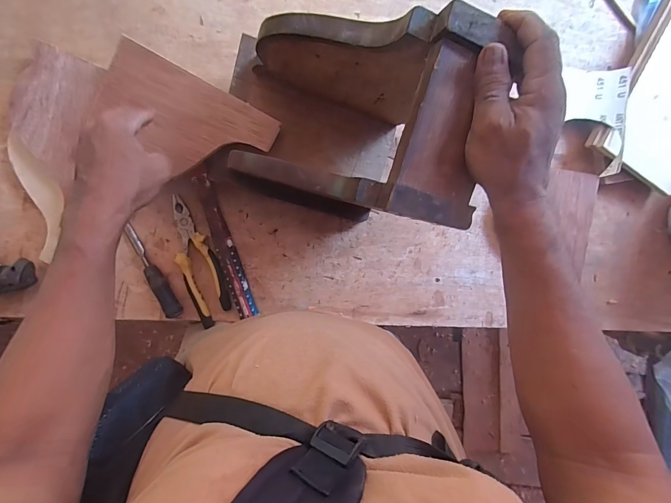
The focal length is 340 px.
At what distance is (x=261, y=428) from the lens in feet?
0.770

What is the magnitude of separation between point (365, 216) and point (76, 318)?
40.2 cm

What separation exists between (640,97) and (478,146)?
0.507 metres

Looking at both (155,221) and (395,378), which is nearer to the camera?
(395,378)

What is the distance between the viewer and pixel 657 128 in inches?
23.18

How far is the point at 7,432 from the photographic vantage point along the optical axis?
245 millimetres

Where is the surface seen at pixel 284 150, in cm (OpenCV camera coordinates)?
(-7.7, -15.1, 51.0)

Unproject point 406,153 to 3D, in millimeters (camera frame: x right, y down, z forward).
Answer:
(58, -81, 288)

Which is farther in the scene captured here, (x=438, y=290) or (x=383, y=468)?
(x=438, y=290)

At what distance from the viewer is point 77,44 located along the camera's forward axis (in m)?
0.514

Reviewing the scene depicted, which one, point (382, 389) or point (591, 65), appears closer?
point (382, 389)

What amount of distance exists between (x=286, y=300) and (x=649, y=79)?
687mm

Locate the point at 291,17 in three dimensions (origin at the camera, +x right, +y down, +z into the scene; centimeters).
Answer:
(-4.6, -23.7, 34.8)

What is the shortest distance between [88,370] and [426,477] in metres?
0.291

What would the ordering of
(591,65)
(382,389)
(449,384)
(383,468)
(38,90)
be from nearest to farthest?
1. (383,468)
2. (382,389)
3. (38,90)
4. (591,65)
5. (449,384)

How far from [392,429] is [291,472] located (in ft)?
0.289

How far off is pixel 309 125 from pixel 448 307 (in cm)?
38.3

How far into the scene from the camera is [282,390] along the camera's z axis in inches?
10.17

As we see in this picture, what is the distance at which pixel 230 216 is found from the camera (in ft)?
1.832

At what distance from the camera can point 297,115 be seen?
49.8cm

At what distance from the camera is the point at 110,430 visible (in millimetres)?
331

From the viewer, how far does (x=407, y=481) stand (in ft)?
0.634

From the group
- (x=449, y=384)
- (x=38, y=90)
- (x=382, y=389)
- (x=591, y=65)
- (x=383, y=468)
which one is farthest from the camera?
(x=449, y=384)
